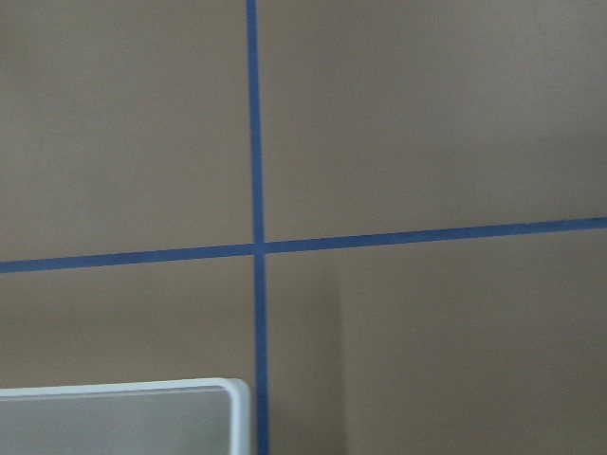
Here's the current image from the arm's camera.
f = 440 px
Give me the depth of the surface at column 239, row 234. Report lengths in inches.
15.3 inches.
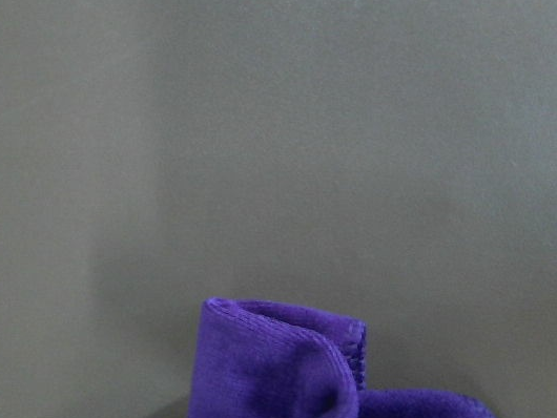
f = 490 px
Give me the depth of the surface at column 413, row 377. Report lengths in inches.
7.3 inches.
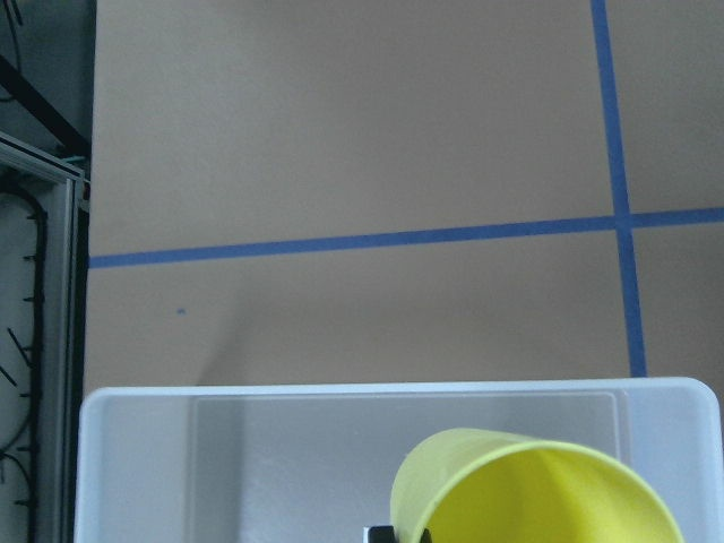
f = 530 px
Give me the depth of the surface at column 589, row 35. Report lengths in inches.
14.7 inches.
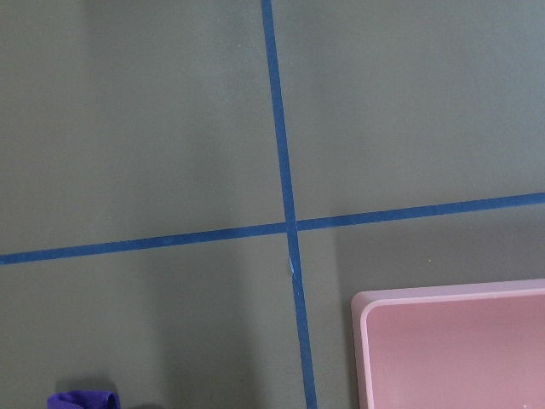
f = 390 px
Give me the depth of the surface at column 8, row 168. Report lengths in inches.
15.6 inches.
